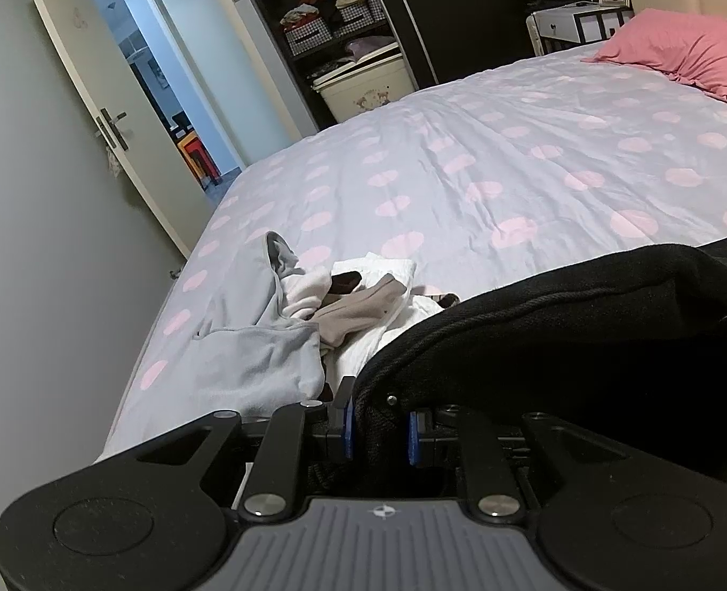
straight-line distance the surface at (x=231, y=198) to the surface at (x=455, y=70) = 1640 millimeters
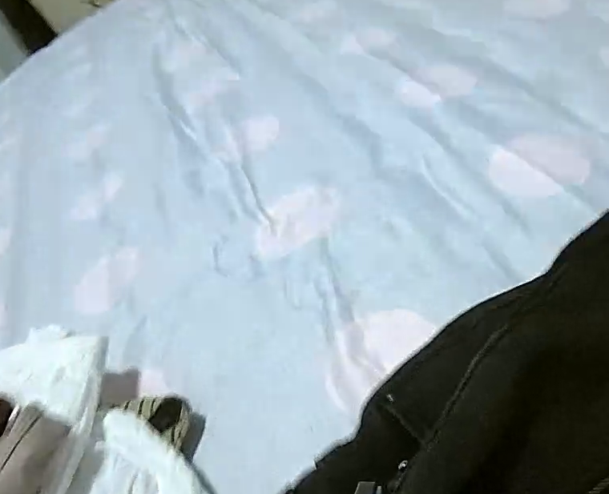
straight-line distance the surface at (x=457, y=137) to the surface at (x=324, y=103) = 148 millimeters
